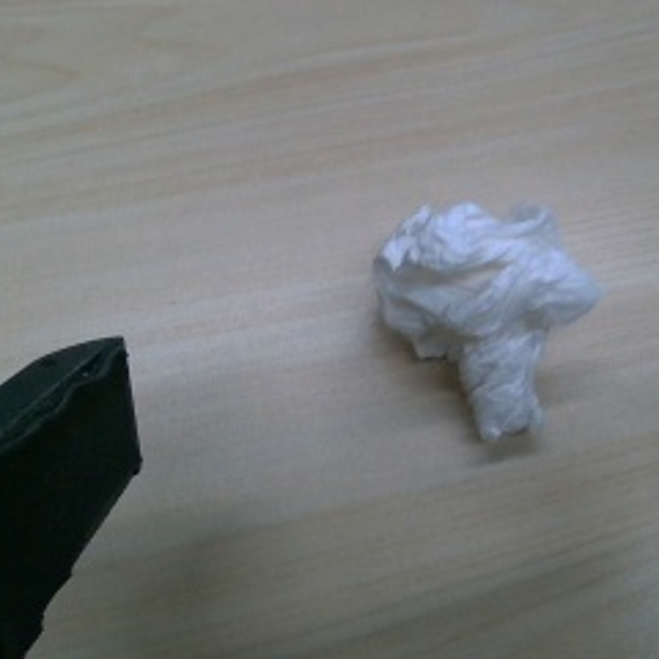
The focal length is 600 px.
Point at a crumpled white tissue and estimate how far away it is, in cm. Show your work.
Pixel: (487, 300)
Edges: (432, 358), (561, 247)
Size in the image = √((561 - 432)² + (358 - 247)²) = 170 px
Physical size ≈ 3.2 cm
Distance from the camera = focal length × physical size / size in the image = 600 × 3.2 / 170 = 11.3 cm
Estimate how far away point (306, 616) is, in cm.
9.9
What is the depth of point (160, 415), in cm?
11.5
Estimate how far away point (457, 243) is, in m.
0.109
